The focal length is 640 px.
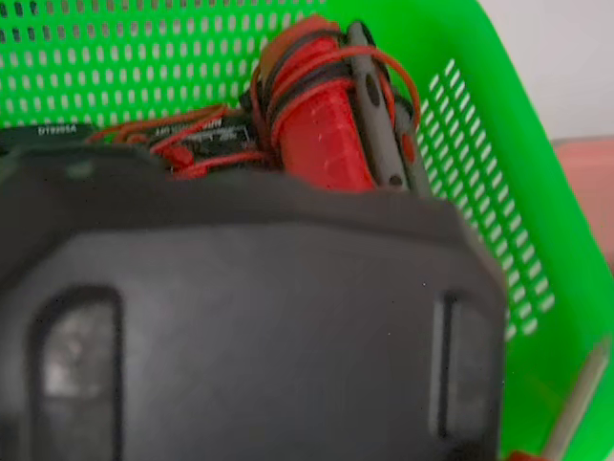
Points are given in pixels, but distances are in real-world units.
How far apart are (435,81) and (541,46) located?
181 mm

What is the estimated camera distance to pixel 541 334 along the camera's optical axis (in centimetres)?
27.4

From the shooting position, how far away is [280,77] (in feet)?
1.05

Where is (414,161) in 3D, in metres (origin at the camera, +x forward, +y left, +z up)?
(0.344, -0.052, 0.030)

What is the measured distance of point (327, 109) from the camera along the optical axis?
0.989ft

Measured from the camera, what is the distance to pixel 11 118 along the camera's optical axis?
34.6cm

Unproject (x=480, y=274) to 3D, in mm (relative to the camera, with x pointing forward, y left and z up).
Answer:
(86, -22, -6)

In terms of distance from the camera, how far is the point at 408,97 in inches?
13.96

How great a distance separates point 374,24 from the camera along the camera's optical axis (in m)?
0.36

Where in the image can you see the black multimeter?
(212, 384)

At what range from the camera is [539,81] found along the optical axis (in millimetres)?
476

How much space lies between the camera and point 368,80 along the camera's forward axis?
30.4 cm
